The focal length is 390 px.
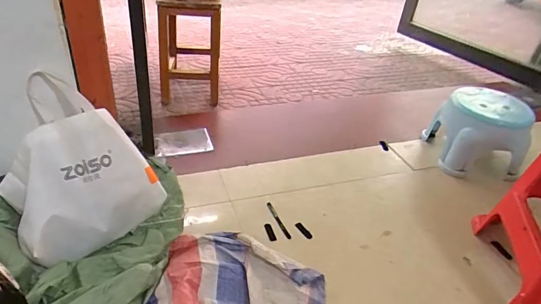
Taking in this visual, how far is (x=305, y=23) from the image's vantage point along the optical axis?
2.489 m

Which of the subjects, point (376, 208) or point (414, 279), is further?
point (376, 208)

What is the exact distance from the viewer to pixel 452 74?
2.109 m

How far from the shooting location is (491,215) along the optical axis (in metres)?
1.054

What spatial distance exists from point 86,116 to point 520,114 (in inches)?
48.42

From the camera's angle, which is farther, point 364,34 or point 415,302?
point 364,34

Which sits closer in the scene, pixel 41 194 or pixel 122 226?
pixel 41 194

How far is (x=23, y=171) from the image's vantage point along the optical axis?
2.547ft

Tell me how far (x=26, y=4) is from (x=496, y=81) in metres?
2.026

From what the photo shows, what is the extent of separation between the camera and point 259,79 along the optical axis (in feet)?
5.602

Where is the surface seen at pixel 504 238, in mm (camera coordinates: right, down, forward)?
(602, 224, 1054)

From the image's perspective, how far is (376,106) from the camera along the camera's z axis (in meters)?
1.674

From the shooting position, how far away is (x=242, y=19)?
2.278 m

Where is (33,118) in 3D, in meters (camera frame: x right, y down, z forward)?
(-0.511, -0.073, 0.803)

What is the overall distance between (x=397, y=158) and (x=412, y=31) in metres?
1.621

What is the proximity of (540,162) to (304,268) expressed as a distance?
588mm

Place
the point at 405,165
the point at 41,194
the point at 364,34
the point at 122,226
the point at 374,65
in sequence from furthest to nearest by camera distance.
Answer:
1. the point at 364,34
2. the point at 374,65
3. the point at 405,165
4. the point at 122,226
5. the point at 41,194

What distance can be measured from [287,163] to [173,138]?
14.16 inches

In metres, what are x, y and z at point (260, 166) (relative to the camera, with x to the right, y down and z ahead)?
(-0.033, 0.043, 1.165)

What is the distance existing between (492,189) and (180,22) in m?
1.483

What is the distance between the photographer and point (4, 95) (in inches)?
29.99

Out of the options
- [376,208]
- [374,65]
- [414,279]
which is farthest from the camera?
[374,65]

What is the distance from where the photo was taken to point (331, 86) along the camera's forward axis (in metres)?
1.779
